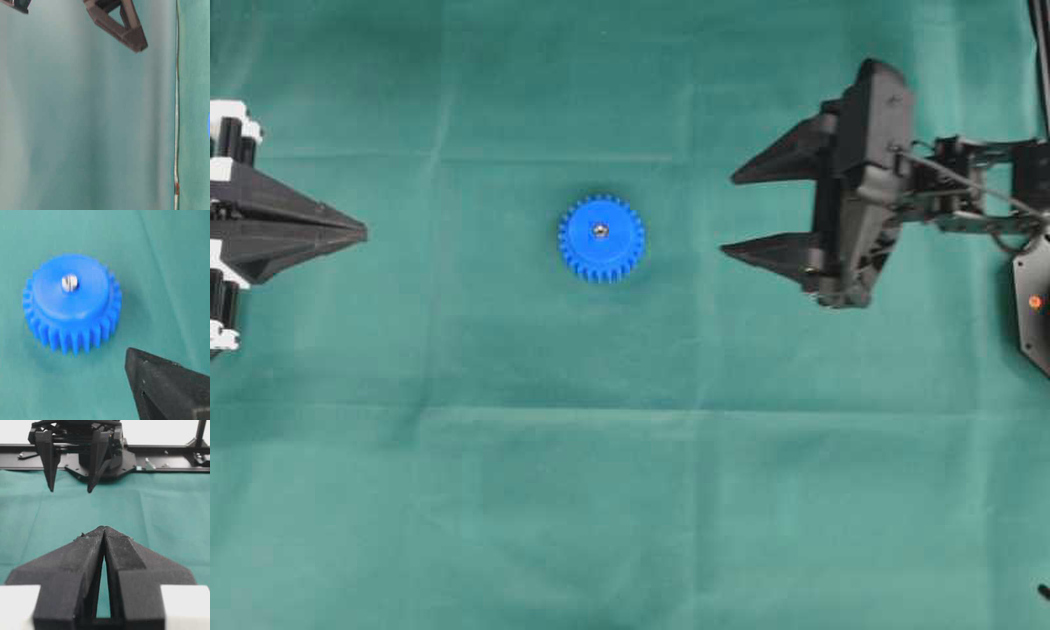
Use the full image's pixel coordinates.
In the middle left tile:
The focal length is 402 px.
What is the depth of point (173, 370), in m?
0.12
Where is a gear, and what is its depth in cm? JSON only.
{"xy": [72, 304], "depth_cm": 29.8}
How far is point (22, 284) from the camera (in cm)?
36.1
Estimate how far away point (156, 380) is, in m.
0.11
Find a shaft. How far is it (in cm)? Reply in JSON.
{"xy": [70, 282], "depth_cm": 30.2}
